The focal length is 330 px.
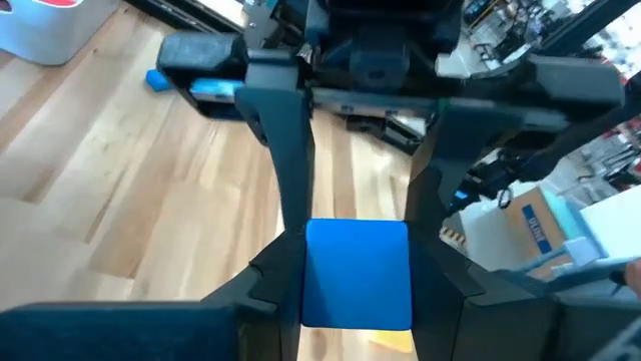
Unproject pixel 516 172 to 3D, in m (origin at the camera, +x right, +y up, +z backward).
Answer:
(0.449, 0.025, -0.748)

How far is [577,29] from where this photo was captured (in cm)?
48.9

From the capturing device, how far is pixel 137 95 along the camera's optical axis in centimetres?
38.5

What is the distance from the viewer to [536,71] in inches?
5.36

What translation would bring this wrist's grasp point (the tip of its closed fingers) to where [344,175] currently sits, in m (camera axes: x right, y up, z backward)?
(0.025, 0.032, -0.426)

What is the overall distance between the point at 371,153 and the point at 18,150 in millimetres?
494

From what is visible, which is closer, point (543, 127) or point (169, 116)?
point (543, 127)

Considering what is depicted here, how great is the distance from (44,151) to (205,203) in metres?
0.151

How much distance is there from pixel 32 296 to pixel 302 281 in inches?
10.41

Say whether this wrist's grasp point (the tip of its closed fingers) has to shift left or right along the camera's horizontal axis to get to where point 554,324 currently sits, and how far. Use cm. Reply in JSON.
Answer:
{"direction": "right", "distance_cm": 2.1}

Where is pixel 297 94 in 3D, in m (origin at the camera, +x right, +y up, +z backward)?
(-0.011, 0.040, -0.145)

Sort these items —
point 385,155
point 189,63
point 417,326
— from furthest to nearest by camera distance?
point 385,155 > point 189,63 > point 417,326

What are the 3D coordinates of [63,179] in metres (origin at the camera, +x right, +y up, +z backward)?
(-0.236, 0.003, -0.292)

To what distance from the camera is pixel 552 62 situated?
0.137 meters

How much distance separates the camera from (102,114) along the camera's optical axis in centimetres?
34.7

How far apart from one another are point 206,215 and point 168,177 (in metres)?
0.058

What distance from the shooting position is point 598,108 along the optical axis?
136mm

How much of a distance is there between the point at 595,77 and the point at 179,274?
33.0 centimetres

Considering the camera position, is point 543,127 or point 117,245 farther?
point 117,245

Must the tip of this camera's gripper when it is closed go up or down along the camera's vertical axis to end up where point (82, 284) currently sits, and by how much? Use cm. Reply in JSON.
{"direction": "down", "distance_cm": 6.2}

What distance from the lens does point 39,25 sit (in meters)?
0.301

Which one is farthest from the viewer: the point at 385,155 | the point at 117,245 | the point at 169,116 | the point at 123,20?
the point at 385,155

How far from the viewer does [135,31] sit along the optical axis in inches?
17.25

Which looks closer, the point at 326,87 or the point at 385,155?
the point at 326,87

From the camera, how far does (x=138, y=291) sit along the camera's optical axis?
0.917 ft

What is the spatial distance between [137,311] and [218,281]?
0.314 m

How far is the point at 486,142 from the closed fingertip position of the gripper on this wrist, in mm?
87
